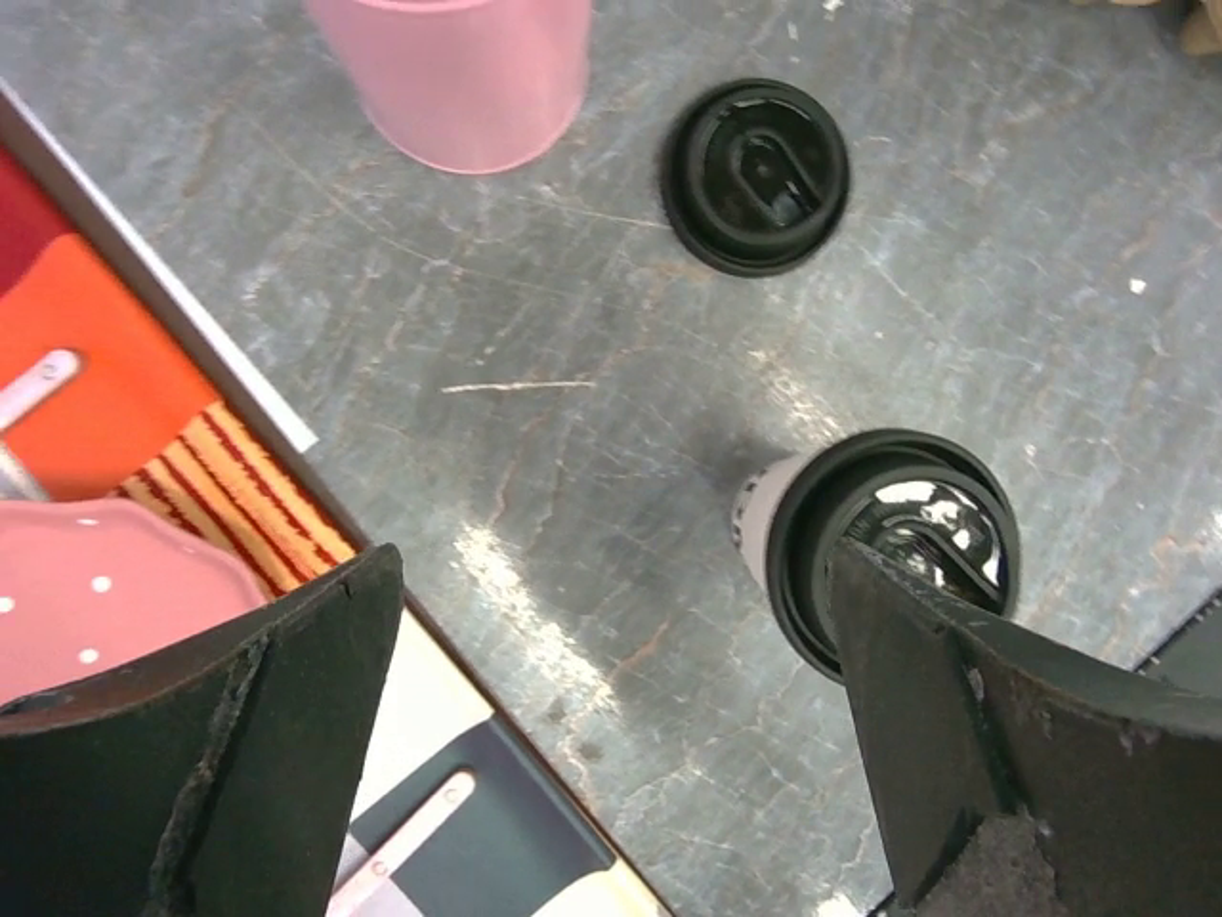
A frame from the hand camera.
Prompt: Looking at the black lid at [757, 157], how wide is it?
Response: Roughly 0.085 meters

